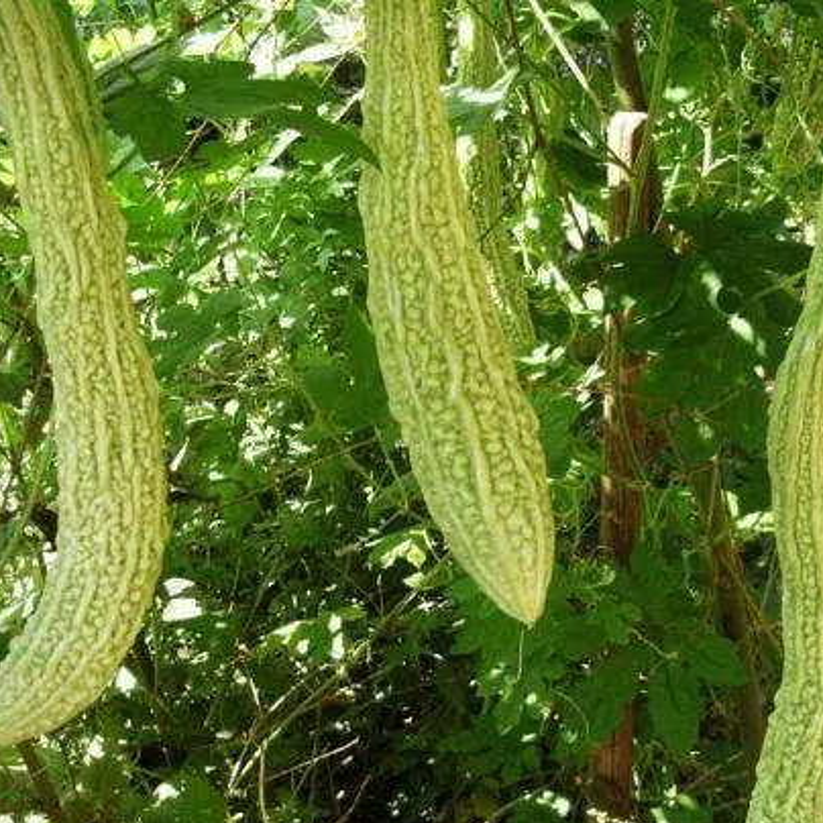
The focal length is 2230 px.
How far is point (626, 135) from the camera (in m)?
1.522
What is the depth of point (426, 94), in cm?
109.7
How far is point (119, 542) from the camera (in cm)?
109.2
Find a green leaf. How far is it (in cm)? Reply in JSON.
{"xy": [237, 90], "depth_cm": 111.9}
